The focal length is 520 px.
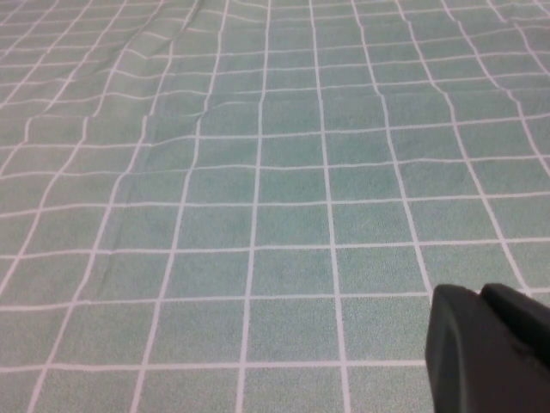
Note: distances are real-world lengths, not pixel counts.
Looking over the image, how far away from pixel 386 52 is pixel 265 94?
0.419 feet

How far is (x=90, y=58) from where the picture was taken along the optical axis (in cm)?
55.1

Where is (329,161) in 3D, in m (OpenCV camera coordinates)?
(0.042, -0.038, 0.372)

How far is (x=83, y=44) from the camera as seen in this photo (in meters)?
0.578

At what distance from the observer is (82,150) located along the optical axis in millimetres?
415

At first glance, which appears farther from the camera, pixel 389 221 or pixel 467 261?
pixel 389 221

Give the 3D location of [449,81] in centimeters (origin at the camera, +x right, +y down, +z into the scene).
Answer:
(14.9, -11.1, 43.8)

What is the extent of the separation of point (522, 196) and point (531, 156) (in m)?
0.045

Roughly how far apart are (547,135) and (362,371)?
233mm

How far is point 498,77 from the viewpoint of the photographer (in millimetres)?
433

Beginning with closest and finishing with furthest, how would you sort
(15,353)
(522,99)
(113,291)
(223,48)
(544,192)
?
(15,353)
(113,291)
(544,192)
(522,99)
(223,48)

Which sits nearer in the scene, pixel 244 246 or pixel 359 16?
pixel 244 246

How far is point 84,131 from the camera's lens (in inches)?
17.22

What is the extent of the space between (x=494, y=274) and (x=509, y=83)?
21.1cm

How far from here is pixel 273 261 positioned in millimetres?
305

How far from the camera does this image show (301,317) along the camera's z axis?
0.273 m

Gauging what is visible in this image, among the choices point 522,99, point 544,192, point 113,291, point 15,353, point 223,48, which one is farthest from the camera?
point 223,48

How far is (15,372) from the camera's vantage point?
266 millimetres

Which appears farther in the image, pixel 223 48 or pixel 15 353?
pixel 223 48

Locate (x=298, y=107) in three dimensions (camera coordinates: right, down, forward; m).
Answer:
(0.022, -0.088, 0.431)

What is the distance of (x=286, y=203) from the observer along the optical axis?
0.342m

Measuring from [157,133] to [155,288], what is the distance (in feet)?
0.550

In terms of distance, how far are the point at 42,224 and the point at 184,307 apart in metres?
0.131
